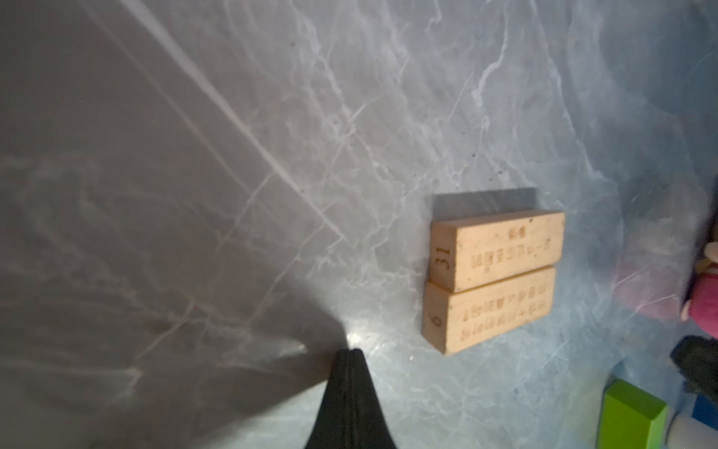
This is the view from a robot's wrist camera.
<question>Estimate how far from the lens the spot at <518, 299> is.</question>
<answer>About 0.119 m from the camera.</answer>
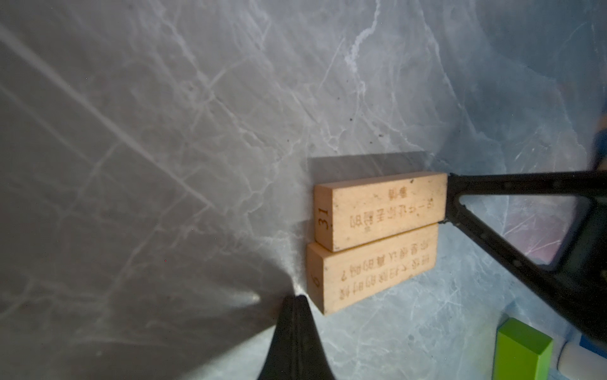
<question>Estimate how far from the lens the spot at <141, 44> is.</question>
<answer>About 0.063 m from the camera.</answer>
